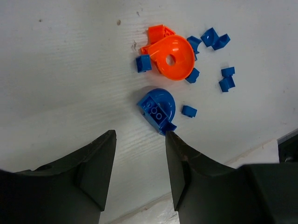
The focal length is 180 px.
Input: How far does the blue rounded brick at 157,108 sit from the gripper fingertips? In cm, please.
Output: 5.0
